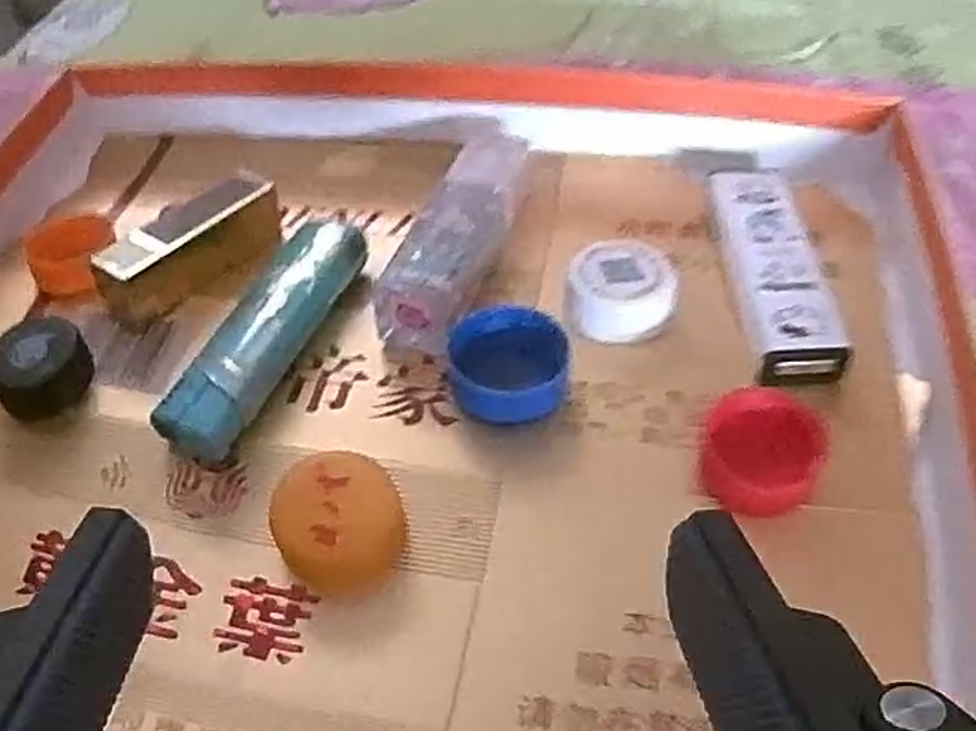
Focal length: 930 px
(1) If crop_x is updated from the blue cap at pixel <504, 353>'s center x to the red cap at pixel <761, 441>'s center x, does the crop move toward the left or right?
Solution: Right.
(2) In top-left-origin pixel coordinates, is the y of the red cap at pixel <761, 441> minus the y of the white cap at pixel <621, 286> positive or negative?
Solution: Positive.
(3) Copying the photo's arrangement of the red cap at pixel <761, 441> and the blue cap at pixel <504, 353> onto a shelf, which side would the red cap at pixel <761, 441> occupy, left or right?
Solution: Right.
